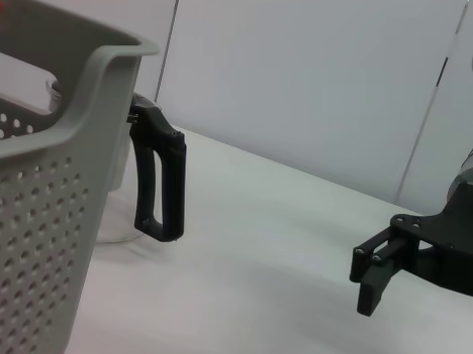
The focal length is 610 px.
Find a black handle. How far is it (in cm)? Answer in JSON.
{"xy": [153, 135], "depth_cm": 48.7}
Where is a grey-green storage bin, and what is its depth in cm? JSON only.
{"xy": [58, 154], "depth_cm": 26.9}
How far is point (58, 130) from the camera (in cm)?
25.7
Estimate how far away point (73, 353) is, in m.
0.381
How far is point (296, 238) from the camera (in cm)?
65.6
